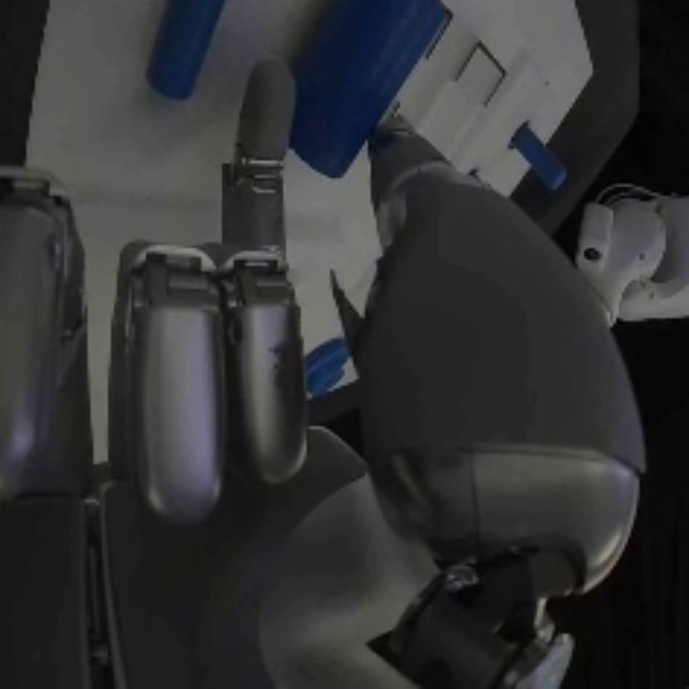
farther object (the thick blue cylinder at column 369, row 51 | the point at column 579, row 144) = The point at column 579, row 144
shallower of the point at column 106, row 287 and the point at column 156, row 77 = The point at column 156, row 77
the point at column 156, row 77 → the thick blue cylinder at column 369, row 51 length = 64 millimetres
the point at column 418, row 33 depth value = 104 millimetres
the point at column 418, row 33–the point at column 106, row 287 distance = 131 millimetres
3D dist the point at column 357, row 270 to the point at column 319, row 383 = 108 millimetres
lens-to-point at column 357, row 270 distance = 259 millimetres
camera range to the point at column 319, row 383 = 339 millimetres
